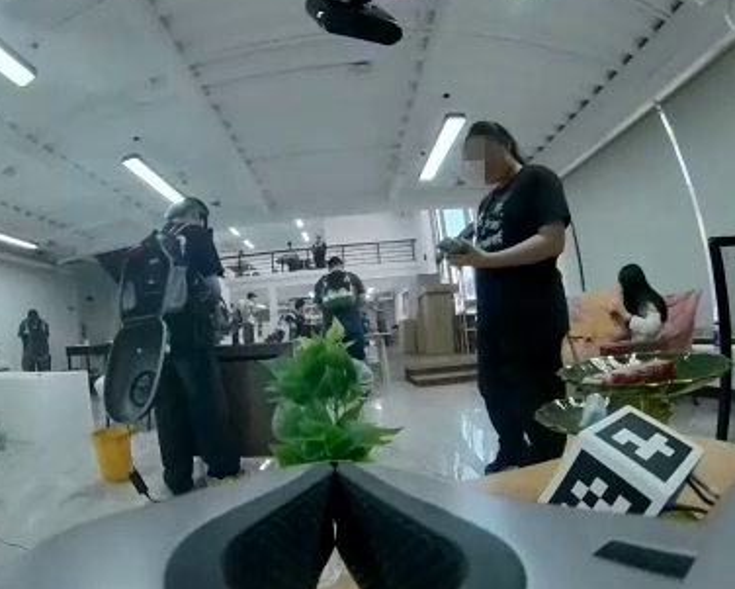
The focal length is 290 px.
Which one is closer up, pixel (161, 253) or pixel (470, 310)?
pixel (161, 253)
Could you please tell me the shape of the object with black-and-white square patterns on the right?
A cube
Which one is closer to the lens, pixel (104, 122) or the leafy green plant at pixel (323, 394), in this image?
leafy green plant at pixel (323, 394)
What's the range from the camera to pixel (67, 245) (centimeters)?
350
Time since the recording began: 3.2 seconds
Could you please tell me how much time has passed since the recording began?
3.2 seconds
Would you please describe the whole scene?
This is a bright, spacious indoor room with a shiny floor, long ceiling lights and a railed upper level at the back. Several people are standing around, and someone with long dark hair is by a colourful seat on the right. A leafy green plant, a tiered tray and a patterned marker block are near the gripper in the foreground.
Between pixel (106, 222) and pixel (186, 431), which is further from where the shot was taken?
pixel (106, 222)
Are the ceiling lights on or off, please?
They are on
